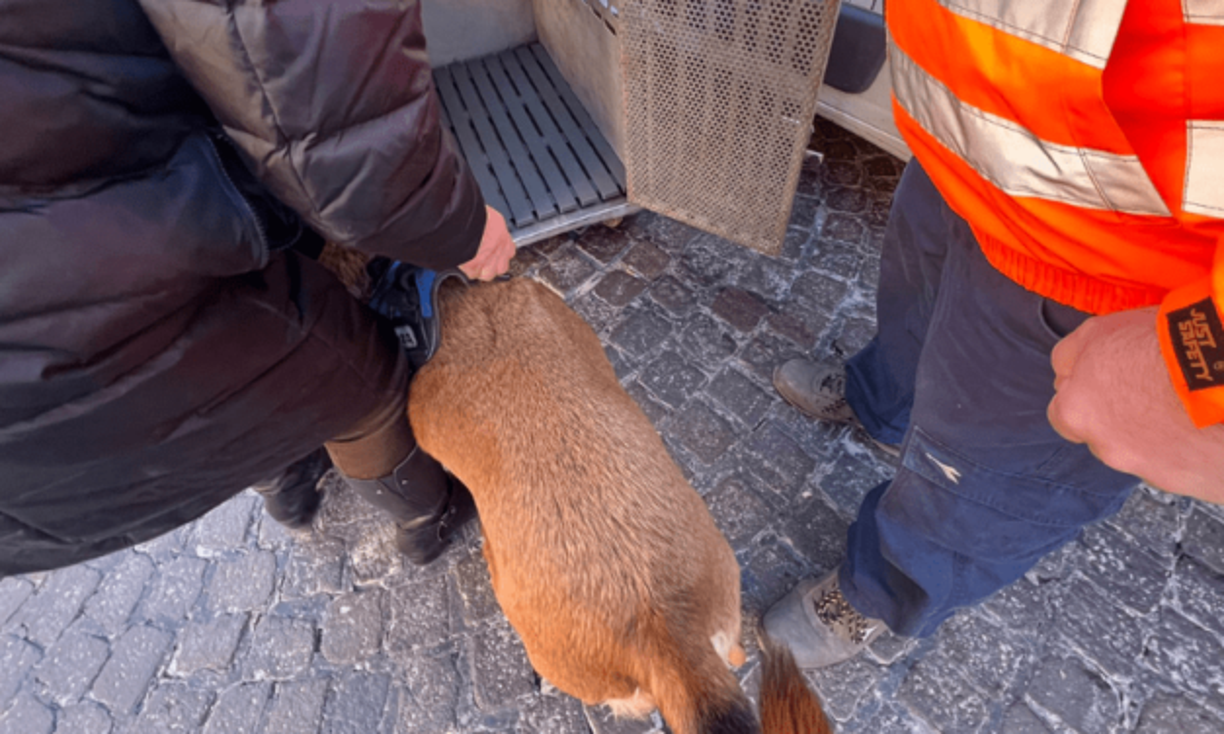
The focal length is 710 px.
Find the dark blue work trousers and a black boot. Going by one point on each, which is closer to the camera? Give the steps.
Dark blue work trousers: pixel (961, 428), depth: about 88.4 cm
Black boot: pixel (420, 504), depth: about 130.1 cm
Compare the depths: 88.4 < 130.1
Closer: dark blue work trousers
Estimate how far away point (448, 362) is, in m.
1.14
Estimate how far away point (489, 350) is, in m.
1.14
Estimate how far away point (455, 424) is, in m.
1.08
